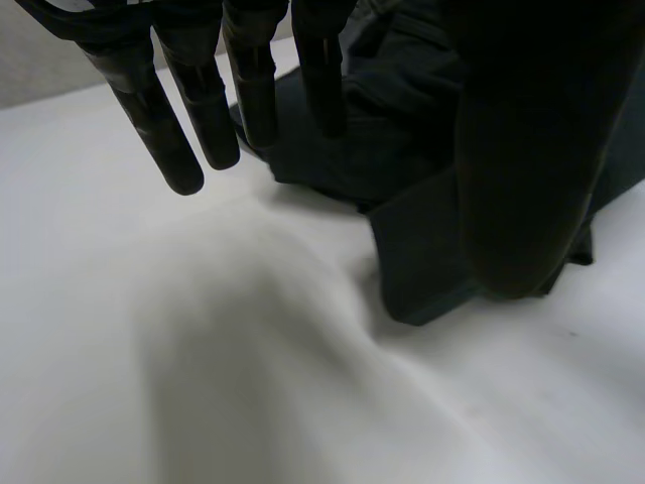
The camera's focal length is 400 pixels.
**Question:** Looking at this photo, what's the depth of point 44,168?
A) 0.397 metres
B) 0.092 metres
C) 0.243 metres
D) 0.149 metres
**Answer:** A

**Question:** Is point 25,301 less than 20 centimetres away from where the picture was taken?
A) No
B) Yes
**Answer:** A

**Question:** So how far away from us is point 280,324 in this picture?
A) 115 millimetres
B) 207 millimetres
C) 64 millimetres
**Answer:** B

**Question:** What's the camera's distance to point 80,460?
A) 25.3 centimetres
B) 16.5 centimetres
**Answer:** B

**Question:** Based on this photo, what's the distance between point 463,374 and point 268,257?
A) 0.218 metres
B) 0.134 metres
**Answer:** B

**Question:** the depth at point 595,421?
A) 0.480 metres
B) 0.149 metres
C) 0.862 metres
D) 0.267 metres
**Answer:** B

